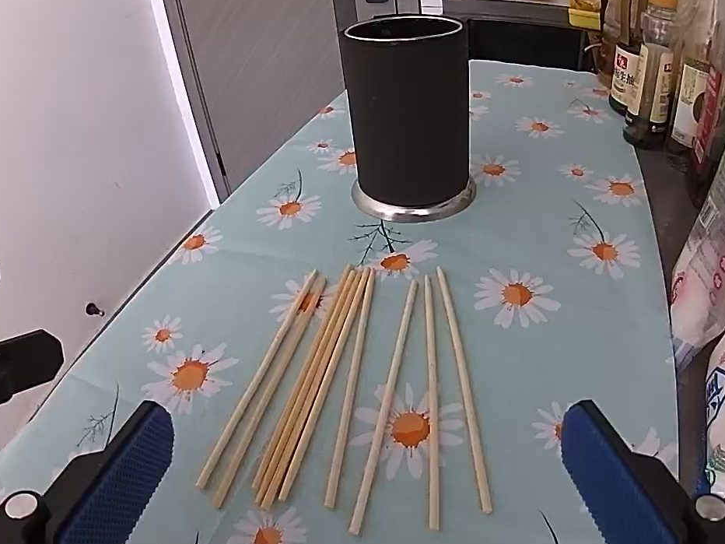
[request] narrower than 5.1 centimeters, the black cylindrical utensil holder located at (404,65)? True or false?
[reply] False.
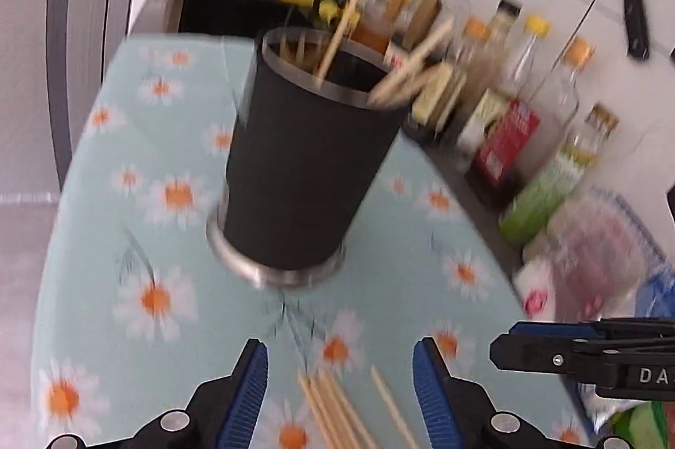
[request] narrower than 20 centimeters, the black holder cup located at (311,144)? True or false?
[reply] True.
